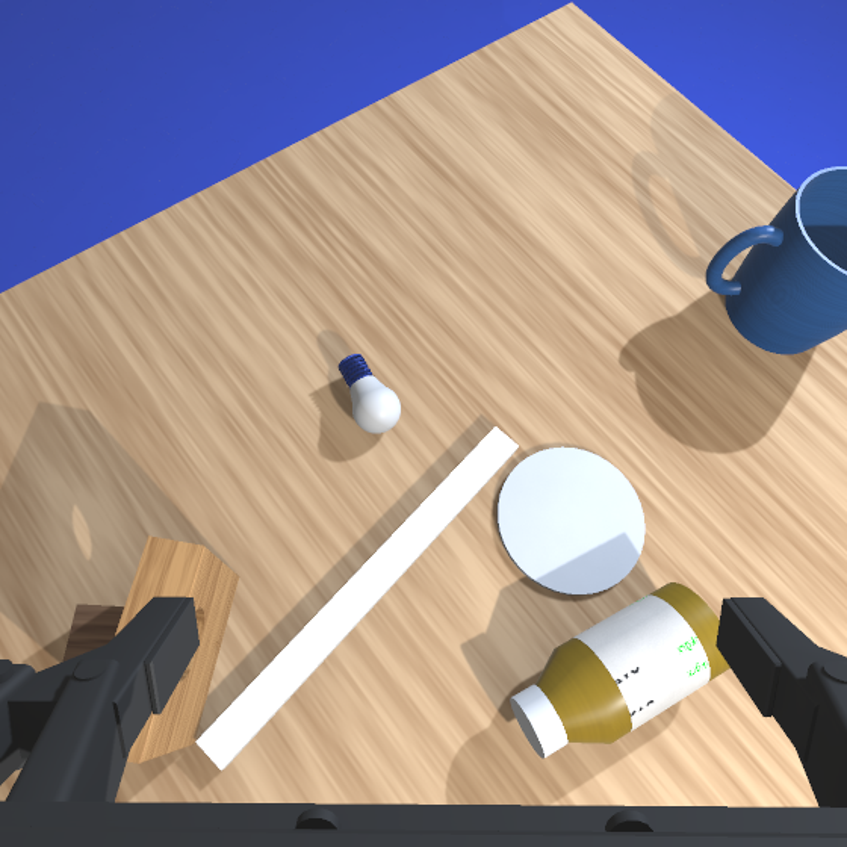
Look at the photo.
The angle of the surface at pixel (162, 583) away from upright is 90°.
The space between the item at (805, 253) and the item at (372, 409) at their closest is 0.214 m.
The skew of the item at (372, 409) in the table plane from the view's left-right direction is 61°.
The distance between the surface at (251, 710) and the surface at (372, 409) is 0.166 m.
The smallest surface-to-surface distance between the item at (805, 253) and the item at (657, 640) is 0.185 m.
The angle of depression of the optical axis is 67°.
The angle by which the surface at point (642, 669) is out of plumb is 90°.
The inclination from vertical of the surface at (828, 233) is 5°.
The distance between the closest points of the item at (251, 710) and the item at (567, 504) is 0.007 m.
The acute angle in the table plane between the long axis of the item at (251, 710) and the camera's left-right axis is 48°.
